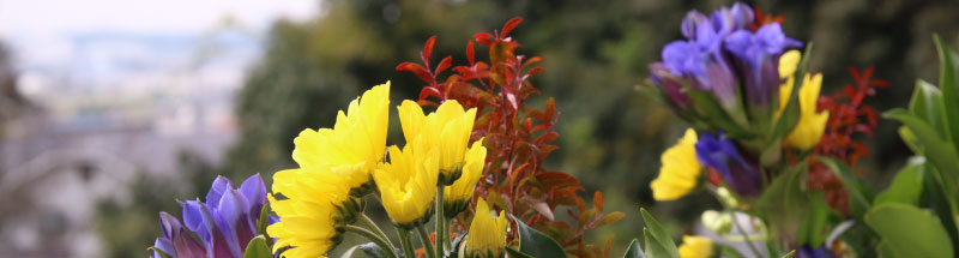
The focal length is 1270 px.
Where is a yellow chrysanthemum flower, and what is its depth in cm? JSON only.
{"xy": [350, 141], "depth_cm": 52.1}
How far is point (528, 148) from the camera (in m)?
0.564
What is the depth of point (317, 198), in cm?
52.9
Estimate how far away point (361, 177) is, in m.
0.525
